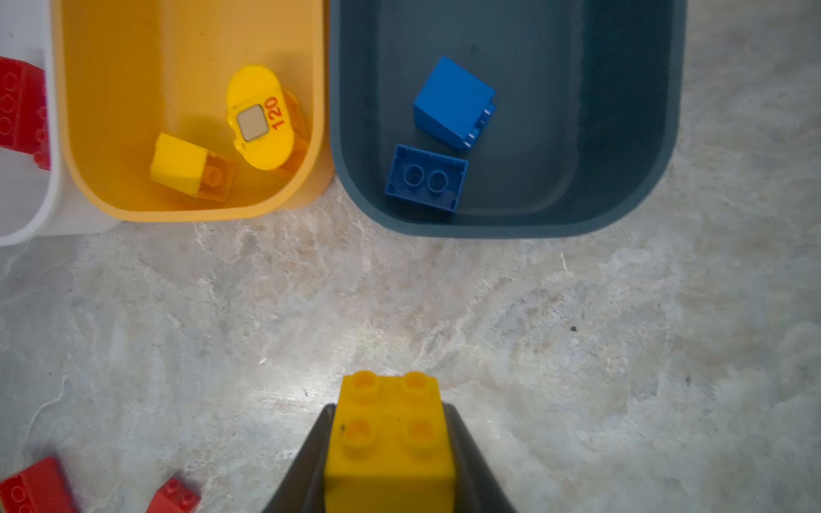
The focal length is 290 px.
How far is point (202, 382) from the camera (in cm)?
24.0
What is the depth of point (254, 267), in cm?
23.0
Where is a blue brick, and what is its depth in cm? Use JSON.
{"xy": [426, 178], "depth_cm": 19.1}
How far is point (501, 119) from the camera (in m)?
0.198
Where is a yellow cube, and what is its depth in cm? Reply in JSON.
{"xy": [186, 168], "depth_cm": 19.6}
